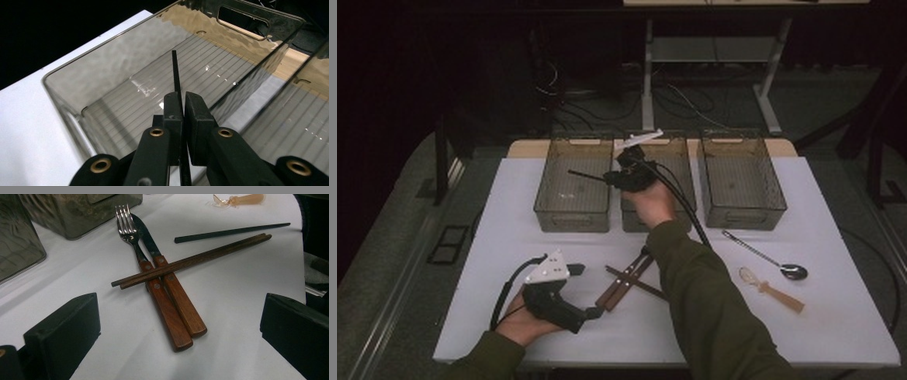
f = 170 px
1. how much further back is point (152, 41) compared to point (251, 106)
4 centimeters farther.
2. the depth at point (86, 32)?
It's about 49 centimeters away.
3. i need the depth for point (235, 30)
Roughly 26 centimeters from the viewpoint.
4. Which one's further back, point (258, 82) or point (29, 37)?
Point (29, 37) is deeper.
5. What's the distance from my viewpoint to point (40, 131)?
The depth is 23 centimeters.
